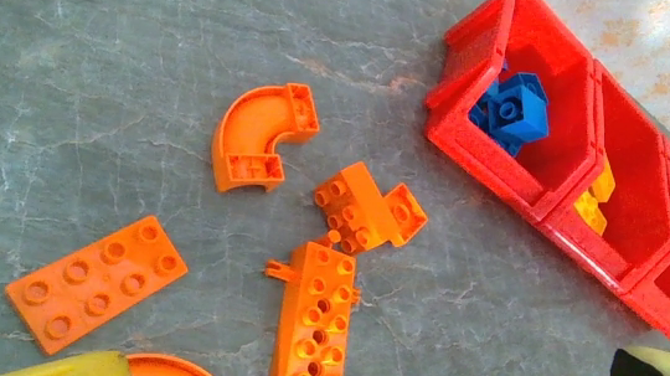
Which is the closer of the two, the long brick or the small block? Format: JSON
=> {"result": "long brick"}
Is the flat plate more than 0.06 m in width? Format: JSON
=> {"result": false}
At what distance from the camera does the flat plate appear, in m? No need to be exact. Format: JSON
=> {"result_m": 0.20}
